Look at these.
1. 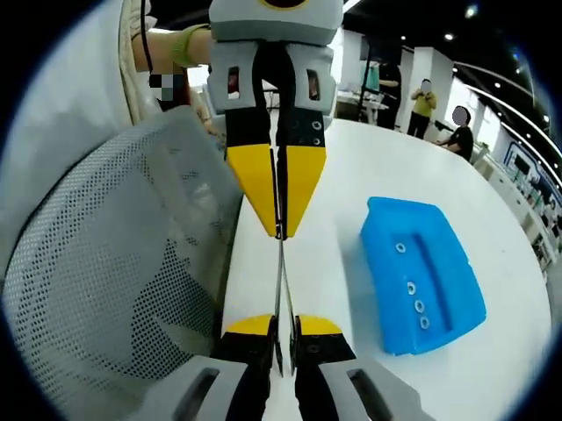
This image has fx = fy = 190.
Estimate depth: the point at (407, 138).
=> roughly 24.2 inches
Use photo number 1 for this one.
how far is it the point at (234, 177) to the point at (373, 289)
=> roughly 9.4 inches
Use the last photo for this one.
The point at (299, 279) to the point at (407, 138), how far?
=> roughly 32.1 inches
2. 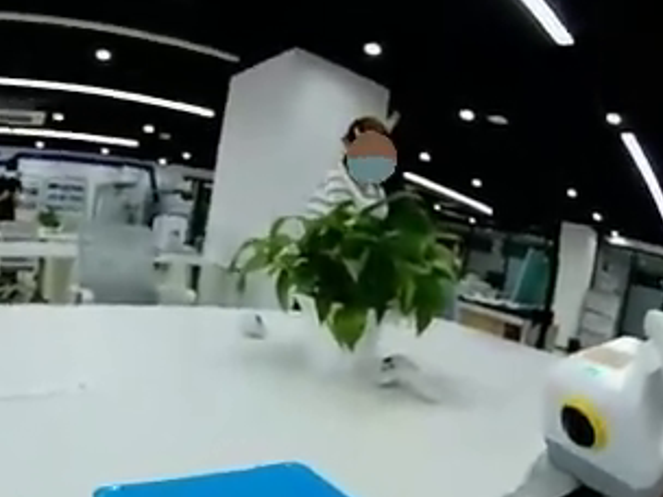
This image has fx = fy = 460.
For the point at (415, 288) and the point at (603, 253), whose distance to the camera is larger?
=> the point at (603, 253)
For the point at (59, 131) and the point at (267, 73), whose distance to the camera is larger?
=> the point at (59, 131)
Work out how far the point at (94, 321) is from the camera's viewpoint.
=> roughly 34.5 inches
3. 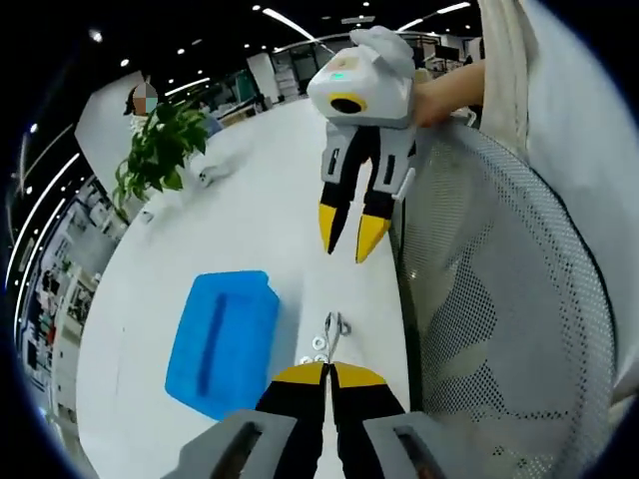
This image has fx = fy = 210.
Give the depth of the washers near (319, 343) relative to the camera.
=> roughly 8.6 inches
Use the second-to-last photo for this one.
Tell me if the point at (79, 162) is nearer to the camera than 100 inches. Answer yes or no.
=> no
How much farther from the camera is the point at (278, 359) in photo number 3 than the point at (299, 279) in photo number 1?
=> 1.4 inches
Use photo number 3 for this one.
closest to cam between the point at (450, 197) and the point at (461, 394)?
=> the point at (461, 394)
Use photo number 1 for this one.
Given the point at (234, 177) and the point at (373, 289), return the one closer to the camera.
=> the point at (373, 289)
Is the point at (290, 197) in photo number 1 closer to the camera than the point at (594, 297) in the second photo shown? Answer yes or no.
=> yes
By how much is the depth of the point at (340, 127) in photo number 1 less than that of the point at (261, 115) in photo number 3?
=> 24.9 inches
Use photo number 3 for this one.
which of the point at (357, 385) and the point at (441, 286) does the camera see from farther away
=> the point at (441, 286)
